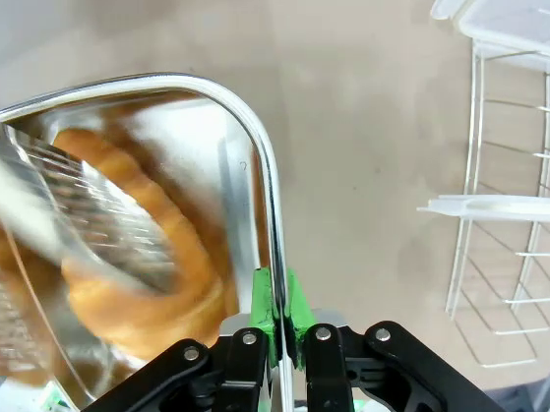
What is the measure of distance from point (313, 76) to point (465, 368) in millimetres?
388

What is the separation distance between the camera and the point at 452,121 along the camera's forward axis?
297mm

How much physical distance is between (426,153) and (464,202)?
119 millimetres

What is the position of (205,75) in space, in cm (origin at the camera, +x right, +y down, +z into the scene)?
(-6.4, -12.0, 31.0)

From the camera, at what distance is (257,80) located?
0.307 m

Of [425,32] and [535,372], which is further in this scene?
[535,372]

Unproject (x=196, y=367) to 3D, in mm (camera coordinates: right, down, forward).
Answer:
(-22, 44, 90)

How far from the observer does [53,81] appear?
0.325m

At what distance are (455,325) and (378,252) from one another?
0.139 meters

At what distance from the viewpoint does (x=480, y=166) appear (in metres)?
0.304

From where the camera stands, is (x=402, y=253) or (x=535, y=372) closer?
(x=402, y=253)

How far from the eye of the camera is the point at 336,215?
0.337m

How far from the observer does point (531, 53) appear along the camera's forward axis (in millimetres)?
251

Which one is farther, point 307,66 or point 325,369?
point 307,66

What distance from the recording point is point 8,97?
0.337 meters

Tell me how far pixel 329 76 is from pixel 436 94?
0.327 feet

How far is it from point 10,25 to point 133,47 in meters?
0.195

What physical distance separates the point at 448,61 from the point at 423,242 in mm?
176

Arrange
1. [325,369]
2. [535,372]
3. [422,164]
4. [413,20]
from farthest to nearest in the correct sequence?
[535,372]
[422,164]
[413,20]
[325,369]

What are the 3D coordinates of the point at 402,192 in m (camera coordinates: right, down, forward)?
(0.120, -0.013, 0.322)

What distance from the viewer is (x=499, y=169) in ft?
0.995

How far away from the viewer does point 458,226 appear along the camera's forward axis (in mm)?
325

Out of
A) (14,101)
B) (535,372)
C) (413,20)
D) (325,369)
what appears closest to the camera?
(325,369)
